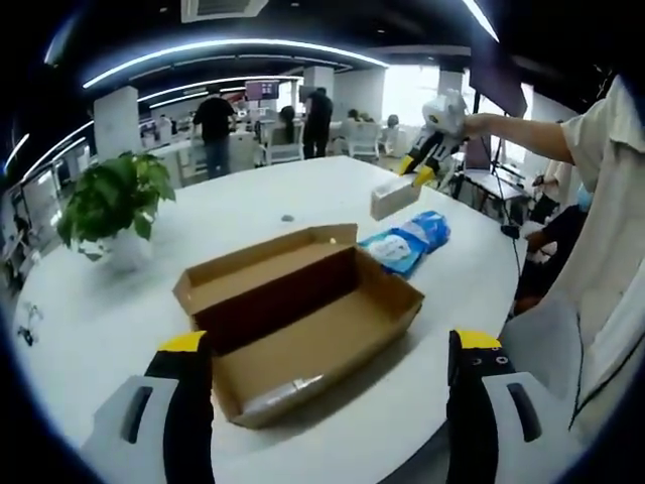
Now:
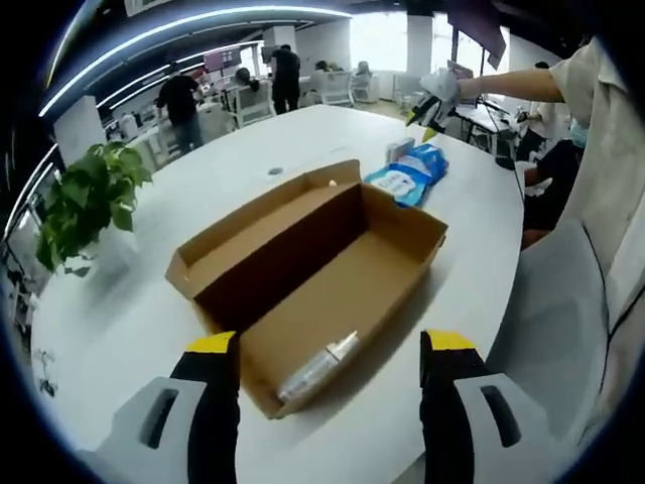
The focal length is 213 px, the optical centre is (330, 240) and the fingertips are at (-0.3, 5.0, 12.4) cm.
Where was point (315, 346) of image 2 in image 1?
[285, 378]
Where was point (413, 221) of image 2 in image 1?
[394, 287]
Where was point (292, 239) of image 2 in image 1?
[289, 284]
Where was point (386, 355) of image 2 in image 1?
[352, 395]
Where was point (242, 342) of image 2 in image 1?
[223, 362]
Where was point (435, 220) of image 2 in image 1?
[414, 289]
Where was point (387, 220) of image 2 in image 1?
[373, 283]
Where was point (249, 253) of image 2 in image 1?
[249, 288]
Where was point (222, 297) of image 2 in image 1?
[217, 321]
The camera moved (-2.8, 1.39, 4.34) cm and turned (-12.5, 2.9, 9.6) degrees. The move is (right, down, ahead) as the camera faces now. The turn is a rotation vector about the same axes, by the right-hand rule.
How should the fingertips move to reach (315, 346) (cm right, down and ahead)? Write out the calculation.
Match in image 1: (285, 378)
Lens distortion: too large to triangulate
Depth by eye ≈ 24.1 cm
Right of the camera ≈ -1.9 cm
Down from the camera ≈ 13.1 cm
Offset = (right, down, depth) - fingertips = (-1.9, 13.1, 24.1) - (-0.3, 5.0, 12.4) = (-1.6, 8.1, 11.7) cm
If I closed now, would that point be between the fingertips? no
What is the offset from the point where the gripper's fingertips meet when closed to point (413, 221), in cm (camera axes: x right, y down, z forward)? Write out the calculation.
Match in image 1: (394, 287)
Lens distortion: small
Corrected for the turn = (394, 287) rotated by (12.5, -2.9, -9.6) degrees = (384, 230)
Disparity in x = 384 - 413 = -29 px
Pixels from centre = 384 - 330 = 54 px
Depth = (focal length × move right - pixels from centre × move ahead) / disparity = (213 × (-2.8) - 54 × 4.34) / (-29) = (-596.4 - 234.36) / (-29) = -830.76 / (-29) = 28.6 cm
Right of the camera ≈ 11.8 cm
Down from the camera ≈ -2.7 cm
Offset = (right, down, depth) - fingertips = (11.8, -2.7, 28.6) - (-0.3, 5.0, 12.4) = (12.1, -7.7, 16.2) cm
If I closed now, would that point be between the fingertips? no
